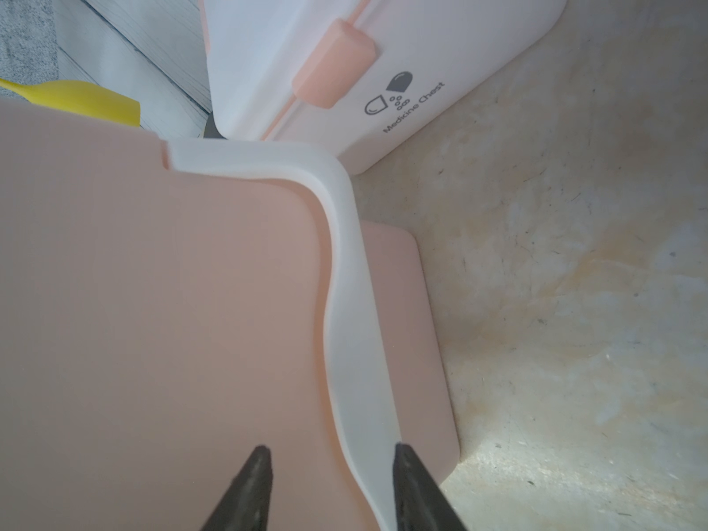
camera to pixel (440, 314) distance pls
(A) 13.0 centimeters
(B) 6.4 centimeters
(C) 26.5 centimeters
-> (C) 26.5 centimeters
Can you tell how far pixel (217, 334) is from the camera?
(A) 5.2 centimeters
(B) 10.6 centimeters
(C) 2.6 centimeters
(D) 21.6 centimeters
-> (B) 10.6 centimeters
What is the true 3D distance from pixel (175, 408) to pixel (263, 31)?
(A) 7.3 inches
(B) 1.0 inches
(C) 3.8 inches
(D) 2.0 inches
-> (A) 7.3 inches
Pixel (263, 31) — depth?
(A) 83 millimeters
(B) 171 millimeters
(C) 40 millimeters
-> (B) 171 millimeters
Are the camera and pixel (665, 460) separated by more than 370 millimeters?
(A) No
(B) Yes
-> (A) No
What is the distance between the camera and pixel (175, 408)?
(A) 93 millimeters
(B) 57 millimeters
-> (A) 93 millimeters
